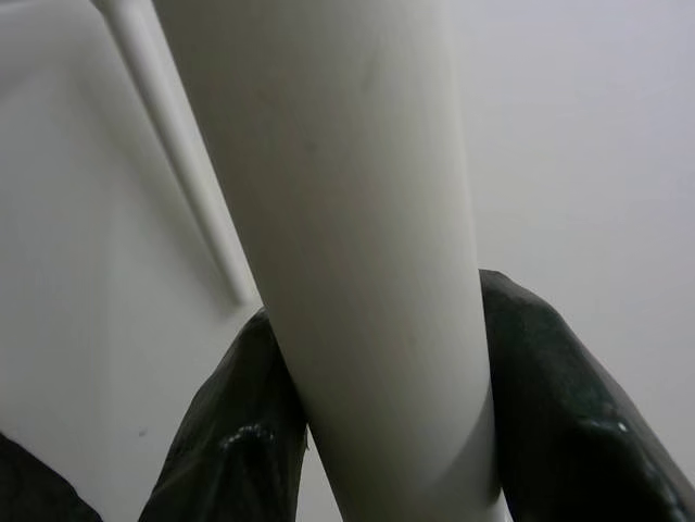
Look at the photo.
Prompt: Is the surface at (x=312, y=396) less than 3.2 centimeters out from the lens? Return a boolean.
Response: false

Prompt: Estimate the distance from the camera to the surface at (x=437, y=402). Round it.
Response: 6 centimeters from the camera.

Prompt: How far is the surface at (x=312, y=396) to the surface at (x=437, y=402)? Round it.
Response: I get 2 centimeters.

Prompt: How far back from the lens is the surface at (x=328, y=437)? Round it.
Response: Looks like 7 centimeters.

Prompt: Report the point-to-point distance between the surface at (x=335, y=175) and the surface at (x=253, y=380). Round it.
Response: It's about 3 centimeters.

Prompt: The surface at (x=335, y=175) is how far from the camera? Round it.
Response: The camera is 5 centimeters from the surface at (x=335, y=175).

